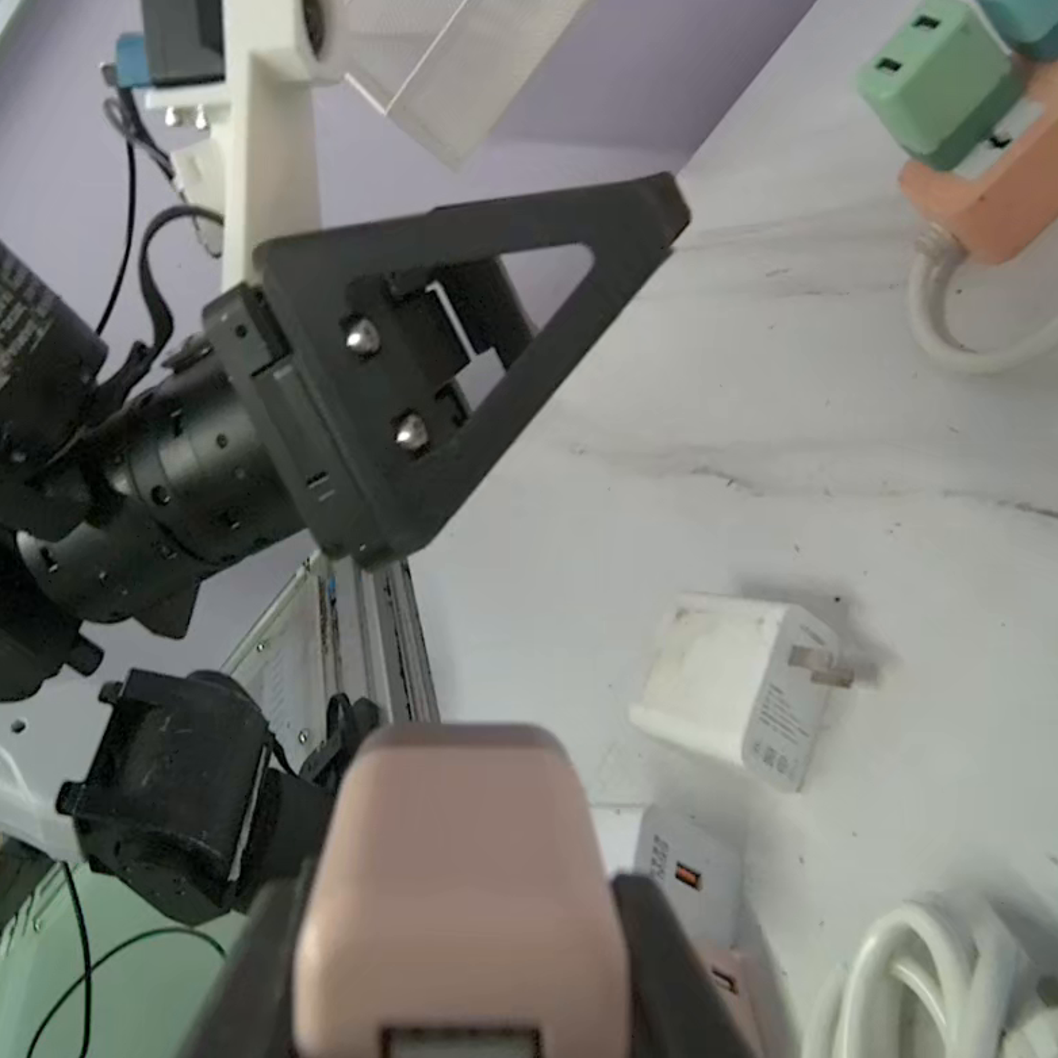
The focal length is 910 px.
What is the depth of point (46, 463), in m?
0.26
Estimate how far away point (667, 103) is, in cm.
66.4
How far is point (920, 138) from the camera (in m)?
0.34
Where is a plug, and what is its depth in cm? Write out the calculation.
Pixel: (942, 77)
Edges: (894, 35), (991, 131)
Apparent span = sqrt((991 - 894)^2 + (131 - 35)^2) = 136 px
True span ≈ 5.1 cm
Distance = focal length * true span / apparent span = 910 * 5.1 / 136 = 34.1 cm
